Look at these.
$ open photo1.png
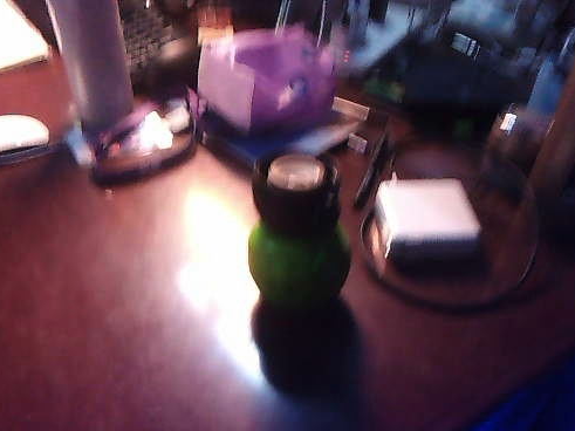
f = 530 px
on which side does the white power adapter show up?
right

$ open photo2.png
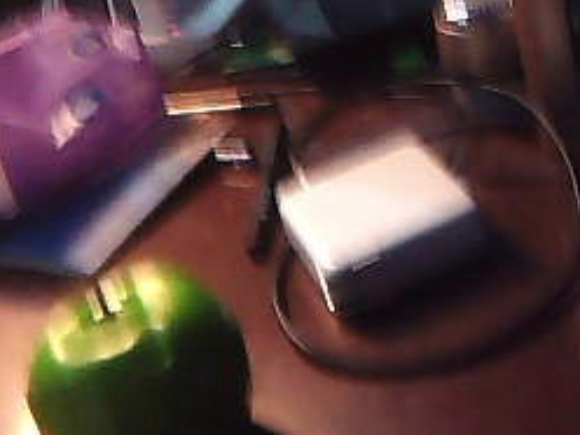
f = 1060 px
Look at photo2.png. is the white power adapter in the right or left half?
right

